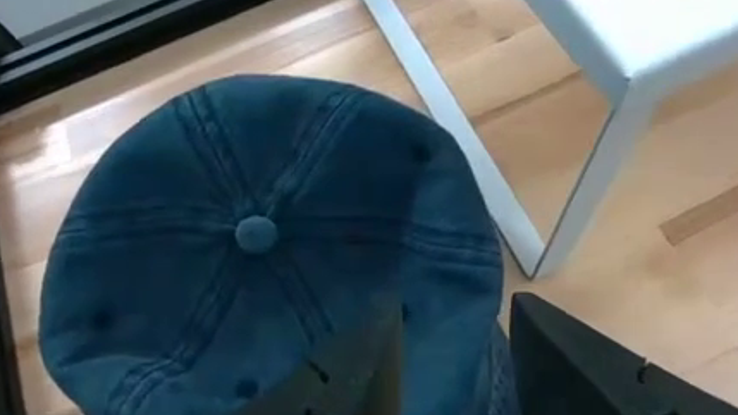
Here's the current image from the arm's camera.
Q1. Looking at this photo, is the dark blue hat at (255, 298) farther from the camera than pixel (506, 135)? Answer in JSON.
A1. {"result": false}

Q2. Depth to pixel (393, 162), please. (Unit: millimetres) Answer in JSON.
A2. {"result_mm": 225}

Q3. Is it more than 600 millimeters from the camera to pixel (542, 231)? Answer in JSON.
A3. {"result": false}

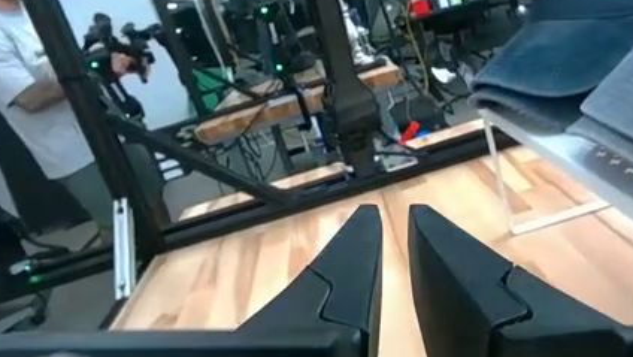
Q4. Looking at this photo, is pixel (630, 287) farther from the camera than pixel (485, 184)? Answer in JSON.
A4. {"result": false}

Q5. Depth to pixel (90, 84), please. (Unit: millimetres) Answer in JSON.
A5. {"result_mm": 729}

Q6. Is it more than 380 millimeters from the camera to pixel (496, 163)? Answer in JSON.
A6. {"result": true}

